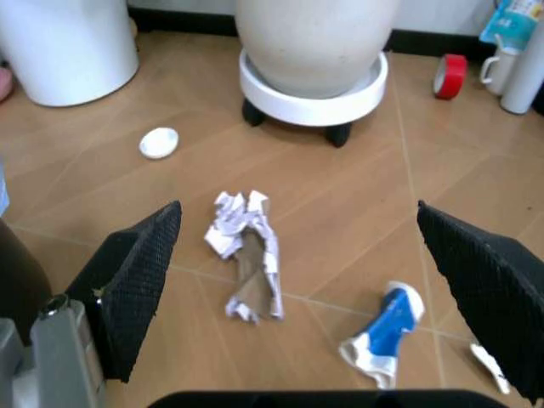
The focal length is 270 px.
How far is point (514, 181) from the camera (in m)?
0.63
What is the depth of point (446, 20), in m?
0.94
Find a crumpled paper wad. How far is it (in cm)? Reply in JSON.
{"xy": [246, 254], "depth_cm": 49.3}
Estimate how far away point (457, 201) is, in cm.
59.5
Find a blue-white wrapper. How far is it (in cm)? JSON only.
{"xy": [387, 328], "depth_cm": 39.0}
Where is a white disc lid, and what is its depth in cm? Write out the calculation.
Location: (159, 143)
Opposite edges: (146, 156), (173, 129)
Size in the image = sqrt((173 - 146)**2 + (156 - 129)**2) = 38 px
True size ~ 9.2 cm
Distance = focal length * true size / size in the image = 270 * 9.2 / 38 = 65.4 cm
